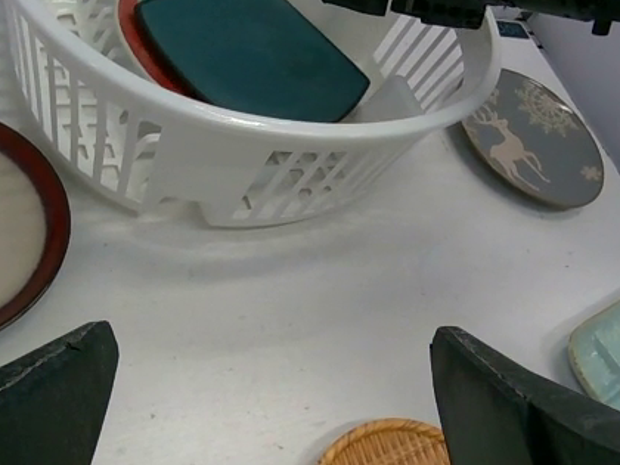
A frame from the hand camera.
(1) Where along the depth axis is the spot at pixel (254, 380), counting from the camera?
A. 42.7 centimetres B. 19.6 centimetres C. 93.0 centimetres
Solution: A
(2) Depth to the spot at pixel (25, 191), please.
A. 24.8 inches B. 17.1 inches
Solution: B
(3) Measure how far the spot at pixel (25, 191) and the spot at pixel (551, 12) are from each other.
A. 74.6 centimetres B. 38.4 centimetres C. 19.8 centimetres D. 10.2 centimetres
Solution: B
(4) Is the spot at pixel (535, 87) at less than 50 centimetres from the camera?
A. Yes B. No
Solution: B
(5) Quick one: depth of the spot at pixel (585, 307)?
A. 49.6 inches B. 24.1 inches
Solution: B
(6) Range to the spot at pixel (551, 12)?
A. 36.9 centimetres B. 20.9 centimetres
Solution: A
